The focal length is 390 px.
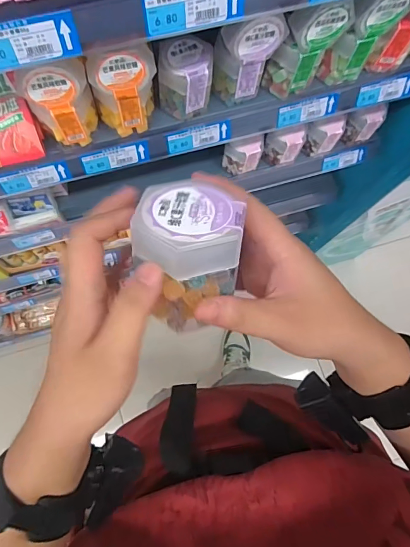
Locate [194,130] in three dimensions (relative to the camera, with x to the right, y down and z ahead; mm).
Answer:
(-16, -215, 587)

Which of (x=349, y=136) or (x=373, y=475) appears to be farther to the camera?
(x=349, y=136)

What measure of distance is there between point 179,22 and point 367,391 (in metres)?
0.376

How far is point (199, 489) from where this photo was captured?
0.321 meters

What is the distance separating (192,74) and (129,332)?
0.399 metres

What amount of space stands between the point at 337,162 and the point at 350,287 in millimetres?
1196

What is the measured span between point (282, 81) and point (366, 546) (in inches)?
21.81

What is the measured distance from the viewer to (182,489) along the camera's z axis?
1.067 ft

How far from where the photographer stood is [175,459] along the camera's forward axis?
363 mm

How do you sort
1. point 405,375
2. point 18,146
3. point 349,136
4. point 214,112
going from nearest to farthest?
point 405,375
point 18,146
point 214,112
point 349,136

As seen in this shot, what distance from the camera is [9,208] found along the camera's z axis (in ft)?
2.349

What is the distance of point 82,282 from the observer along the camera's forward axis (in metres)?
0.244

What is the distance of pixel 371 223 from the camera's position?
118.0 centimetres

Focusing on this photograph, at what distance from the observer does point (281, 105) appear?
0.612m

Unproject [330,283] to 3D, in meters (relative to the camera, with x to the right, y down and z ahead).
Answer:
(0.091, 0.007, 0.291)

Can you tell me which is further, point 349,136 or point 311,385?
point 349,136

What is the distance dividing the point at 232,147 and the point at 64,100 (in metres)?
0.352

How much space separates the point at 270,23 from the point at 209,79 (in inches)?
3.98

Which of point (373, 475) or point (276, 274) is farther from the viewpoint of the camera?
point (373, 475)

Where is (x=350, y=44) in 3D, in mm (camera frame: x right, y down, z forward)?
(198, -313, 542)

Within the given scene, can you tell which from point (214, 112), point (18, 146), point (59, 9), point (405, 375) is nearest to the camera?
point (405, 375)

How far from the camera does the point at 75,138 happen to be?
0.528 metres

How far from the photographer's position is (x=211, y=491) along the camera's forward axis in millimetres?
317
